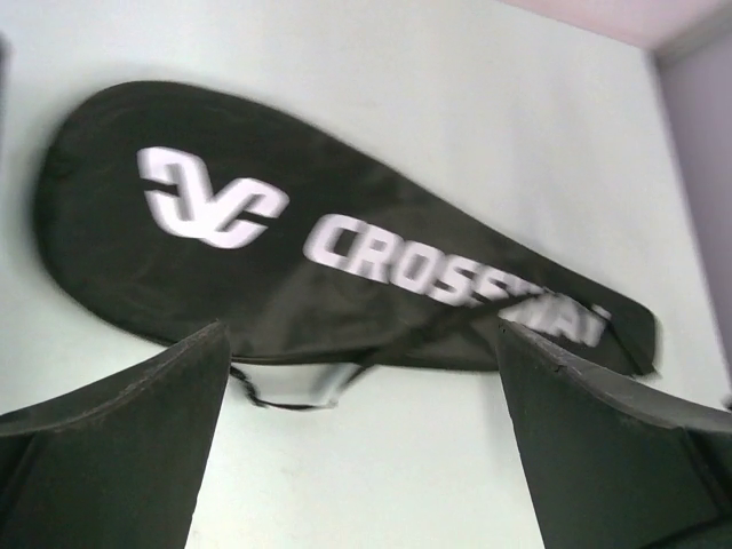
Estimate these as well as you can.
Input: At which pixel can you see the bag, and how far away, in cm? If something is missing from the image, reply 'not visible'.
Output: 344,263, 40 cm
